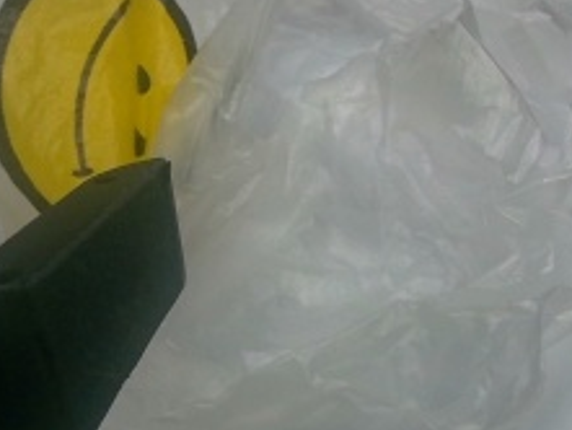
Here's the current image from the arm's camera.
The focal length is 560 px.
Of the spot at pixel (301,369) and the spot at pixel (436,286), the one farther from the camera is the spot at pixel (436,286).
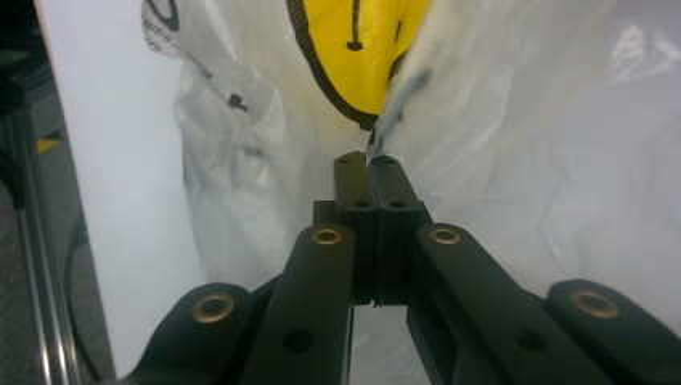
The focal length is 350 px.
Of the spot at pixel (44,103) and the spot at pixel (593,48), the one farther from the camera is the spot at pixel (44,103).
